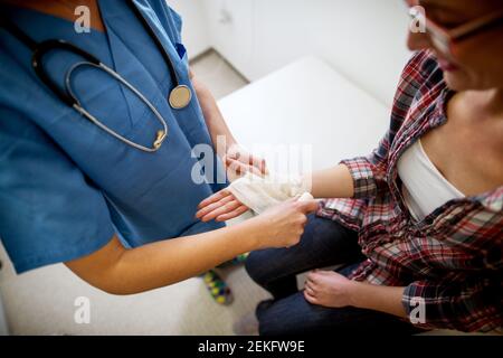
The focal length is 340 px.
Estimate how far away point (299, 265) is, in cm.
95.1
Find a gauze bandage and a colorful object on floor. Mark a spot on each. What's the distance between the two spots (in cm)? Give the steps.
Gauze bandage: pixel (268, 190), depth ≈ 79.8 cm
Colorful object on floor: pixel (218, 288), depth ≈ 128.8 cm
Difference in the image plane ≈ 42.2 cm
Depth difference = 128.8 - 79.8 = 49.0 cm
Distance = √(difference in the image plane² + depth difference²) = √(42.2² + 49.0²) = 64.7 cm
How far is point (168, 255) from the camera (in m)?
0.668
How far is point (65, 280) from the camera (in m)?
1.392
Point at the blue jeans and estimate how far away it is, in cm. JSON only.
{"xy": [295, 304], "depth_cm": 92.5}
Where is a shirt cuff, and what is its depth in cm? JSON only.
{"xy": [361, 177], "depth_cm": 85.6}
